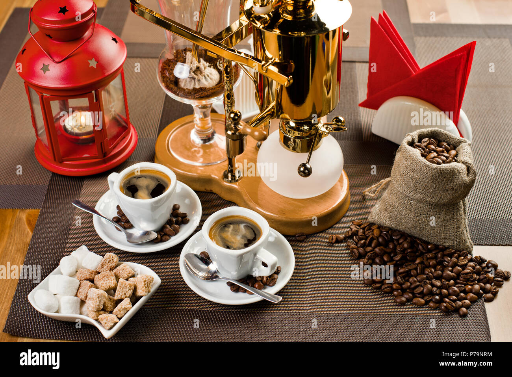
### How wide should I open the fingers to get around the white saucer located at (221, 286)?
roughly 4.6in

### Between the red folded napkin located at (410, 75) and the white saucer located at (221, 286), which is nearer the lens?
Closer: the white saucer

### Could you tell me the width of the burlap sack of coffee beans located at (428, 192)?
Probably around 3.4in.

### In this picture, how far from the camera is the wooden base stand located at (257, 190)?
Estimated at 35.5in.

